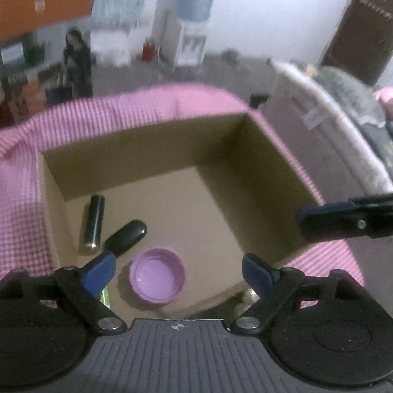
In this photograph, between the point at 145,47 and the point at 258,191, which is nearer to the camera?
the point at 258,191

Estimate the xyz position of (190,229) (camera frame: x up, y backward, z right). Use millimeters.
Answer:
(-48, -339, -9)

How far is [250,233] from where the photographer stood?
35.9 cm

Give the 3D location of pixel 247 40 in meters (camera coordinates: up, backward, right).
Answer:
(1.457, -1.810, 0.508)

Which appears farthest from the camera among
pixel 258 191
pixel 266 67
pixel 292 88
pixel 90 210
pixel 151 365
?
pixel 266 67

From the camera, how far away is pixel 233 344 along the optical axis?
2.13 inches

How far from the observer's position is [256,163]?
375 mm

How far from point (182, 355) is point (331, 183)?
743mm

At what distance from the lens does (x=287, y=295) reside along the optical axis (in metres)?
0.075

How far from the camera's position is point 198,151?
38.2 centimetres

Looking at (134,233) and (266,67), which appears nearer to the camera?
(134,233)

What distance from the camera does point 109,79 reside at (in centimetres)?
125.2

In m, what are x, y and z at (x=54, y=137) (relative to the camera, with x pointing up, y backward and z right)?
(0.111, -0.361, -0.257)

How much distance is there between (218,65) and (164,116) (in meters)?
1.554

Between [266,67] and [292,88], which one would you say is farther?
[266,67]

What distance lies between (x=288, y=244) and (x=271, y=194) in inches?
3.28

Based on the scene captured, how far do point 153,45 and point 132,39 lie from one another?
0.548 feet

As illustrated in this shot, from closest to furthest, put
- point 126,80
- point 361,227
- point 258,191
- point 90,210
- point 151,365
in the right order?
point 151,365, point 361,227, point 90,210, point 258,191, point 126,80

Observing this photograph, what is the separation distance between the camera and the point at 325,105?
58.2 cm

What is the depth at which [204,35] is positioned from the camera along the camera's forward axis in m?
1.411

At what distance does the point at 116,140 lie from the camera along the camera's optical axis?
28.3 centimetres

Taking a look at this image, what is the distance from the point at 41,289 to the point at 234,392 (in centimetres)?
7.8

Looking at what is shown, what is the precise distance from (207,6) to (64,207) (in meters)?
1.640
